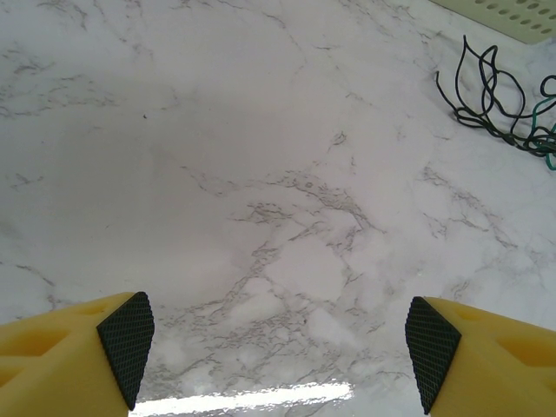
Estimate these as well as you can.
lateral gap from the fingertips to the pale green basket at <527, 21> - 228 millimeters right
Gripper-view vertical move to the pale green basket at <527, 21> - Up
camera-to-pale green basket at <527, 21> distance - 313 millimeters
